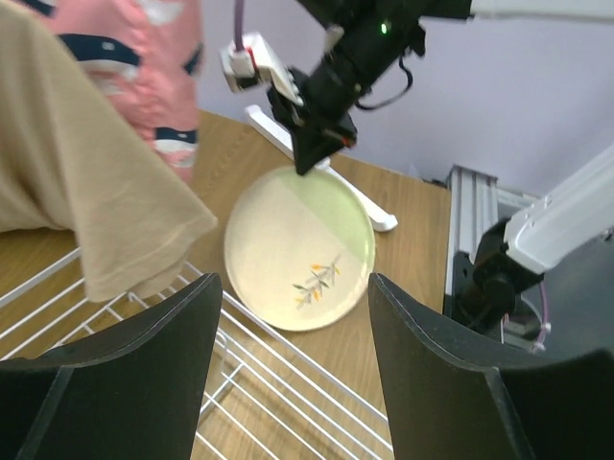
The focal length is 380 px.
<question>The beige cloth near (78,172) stays put; if you carried the cream plate near (299,241) there, would you move it right or left across the image? Answer in JSON.</question>
<answer>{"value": "left"}</answer>
<question>In comparison to the cream plate near (299,241), how is the beige cloth near (78,172) placed relative to the camera: closer or farther? Answer in JSON.</question>
<answer>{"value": "closer"}</answer>
<question>Is the measured width of the cream plate near (299,241) below 50 centimetres? Answer in JSON.</question>
<answer>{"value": true}</answer>
